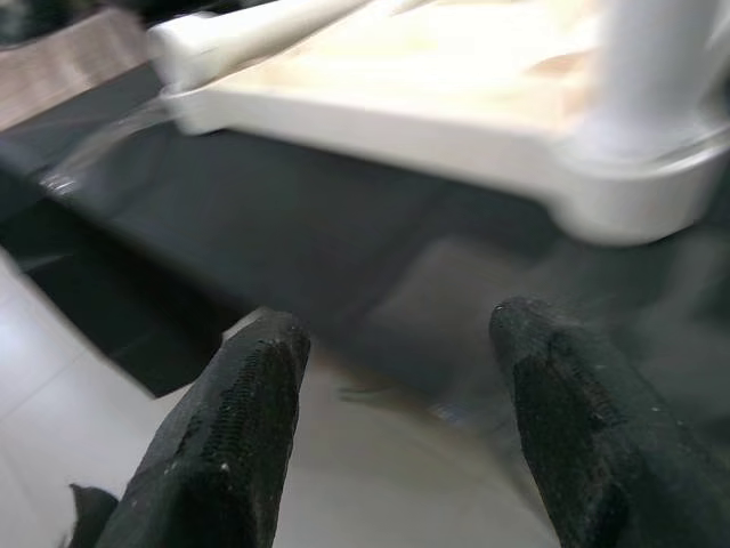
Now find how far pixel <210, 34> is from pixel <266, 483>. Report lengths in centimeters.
36.2 cm
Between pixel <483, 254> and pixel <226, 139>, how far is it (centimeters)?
26.5 cm
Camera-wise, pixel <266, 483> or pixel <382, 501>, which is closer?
Pixel <266, 483>
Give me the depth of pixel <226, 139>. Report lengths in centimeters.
39.1 cm
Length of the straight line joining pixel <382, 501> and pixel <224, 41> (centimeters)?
81.3 cm
